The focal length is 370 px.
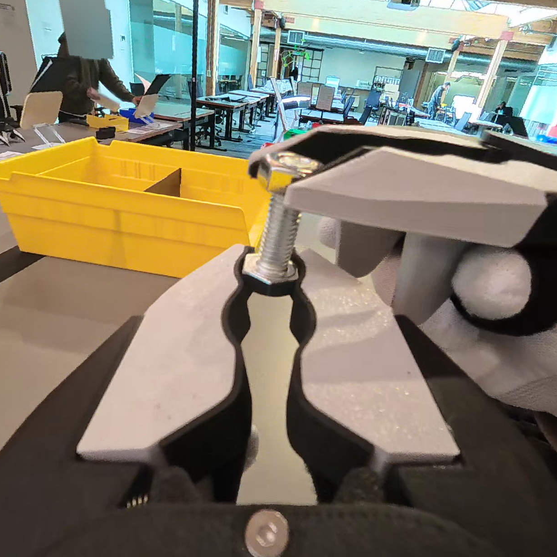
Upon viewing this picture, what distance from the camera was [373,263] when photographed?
159mm

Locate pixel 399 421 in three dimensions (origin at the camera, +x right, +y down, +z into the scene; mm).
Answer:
(22, 27, 68)

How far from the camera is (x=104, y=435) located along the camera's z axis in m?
0.064

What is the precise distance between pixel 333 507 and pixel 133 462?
0.034 meters

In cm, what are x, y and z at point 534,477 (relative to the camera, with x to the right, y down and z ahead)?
(4.2, 3.2, 6.0)

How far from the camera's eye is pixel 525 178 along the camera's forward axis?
100 millimetres

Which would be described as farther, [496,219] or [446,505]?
[496,219]

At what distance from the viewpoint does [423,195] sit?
8.8 cm

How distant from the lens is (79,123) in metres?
3.211

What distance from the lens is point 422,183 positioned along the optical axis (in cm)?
8.9

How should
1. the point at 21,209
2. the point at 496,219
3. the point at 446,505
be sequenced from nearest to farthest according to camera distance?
the point at 446,505
the point at 496,219
the point at 21,209

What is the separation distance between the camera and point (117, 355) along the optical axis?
8.1cm

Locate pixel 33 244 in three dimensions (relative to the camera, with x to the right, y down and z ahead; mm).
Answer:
(-289, -39, 423)

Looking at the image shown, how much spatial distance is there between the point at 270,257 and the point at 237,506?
6.5cm

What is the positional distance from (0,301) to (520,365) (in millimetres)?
418

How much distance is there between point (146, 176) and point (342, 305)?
0.545m

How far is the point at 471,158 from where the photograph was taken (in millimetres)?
136

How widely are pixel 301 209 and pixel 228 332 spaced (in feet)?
0.113

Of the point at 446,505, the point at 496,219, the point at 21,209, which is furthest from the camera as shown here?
the point at 21,209

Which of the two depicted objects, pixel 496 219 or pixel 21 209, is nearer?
pixel 496 219

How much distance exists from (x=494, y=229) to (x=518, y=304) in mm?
26

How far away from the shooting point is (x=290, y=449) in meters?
0.251
